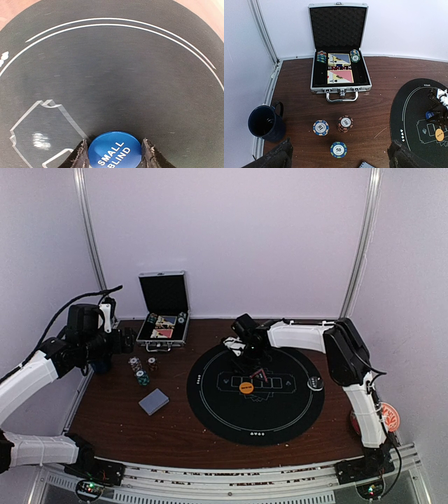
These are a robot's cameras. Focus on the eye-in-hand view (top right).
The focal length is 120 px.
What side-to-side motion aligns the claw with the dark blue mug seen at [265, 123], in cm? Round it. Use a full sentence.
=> To be in line with the dark blue mug seen at [265, 123], the fingertips should slide 23 centimeters to the left.
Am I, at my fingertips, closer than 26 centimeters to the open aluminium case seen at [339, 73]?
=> No.
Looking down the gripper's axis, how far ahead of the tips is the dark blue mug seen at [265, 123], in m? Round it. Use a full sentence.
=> Along where the gripper points, the separation between its tips and the dark blue mug seen at [265, 123] is 0.17 meters.
